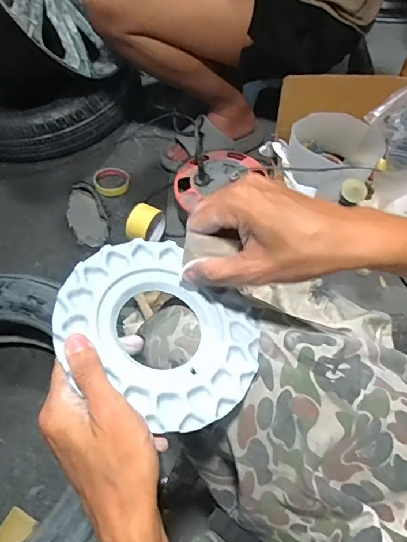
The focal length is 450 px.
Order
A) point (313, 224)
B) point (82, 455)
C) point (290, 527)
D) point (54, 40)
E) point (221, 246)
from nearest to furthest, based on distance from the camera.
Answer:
point (82, 455)
point (313, 224)
point (221, 246)
point (290, 527)
point (54, 40)

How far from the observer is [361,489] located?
39.4cm

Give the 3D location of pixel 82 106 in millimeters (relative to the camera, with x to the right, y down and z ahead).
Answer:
(-291, -396, 1067)

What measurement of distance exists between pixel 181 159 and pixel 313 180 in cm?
35.9

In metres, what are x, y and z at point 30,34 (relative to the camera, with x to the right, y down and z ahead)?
(-0.331, -0.453, 0.842)

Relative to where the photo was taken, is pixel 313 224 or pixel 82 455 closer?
pixel 82 455

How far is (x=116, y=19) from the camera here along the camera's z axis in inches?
30.83

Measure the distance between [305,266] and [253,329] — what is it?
0.301ft

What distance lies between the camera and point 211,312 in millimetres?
391

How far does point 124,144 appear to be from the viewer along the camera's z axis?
1167mm

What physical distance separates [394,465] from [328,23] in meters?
0.79

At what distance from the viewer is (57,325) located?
1.102ft

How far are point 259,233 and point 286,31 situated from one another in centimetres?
68.8

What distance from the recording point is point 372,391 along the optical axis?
1.275 feet

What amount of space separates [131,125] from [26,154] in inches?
11.39

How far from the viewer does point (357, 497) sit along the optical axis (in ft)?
1.29

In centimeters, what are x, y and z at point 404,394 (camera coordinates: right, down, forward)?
(17.1, 10.5, 39.6)

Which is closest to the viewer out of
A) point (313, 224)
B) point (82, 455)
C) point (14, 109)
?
point (82, 455)

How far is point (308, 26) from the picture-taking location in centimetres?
84.9

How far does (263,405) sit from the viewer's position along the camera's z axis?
37.9 centimetres

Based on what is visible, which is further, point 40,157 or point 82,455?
point 40,157

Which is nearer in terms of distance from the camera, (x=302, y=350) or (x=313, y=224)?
(x=313, y=224)

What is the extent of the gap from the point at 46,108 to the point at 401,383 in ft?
3.16
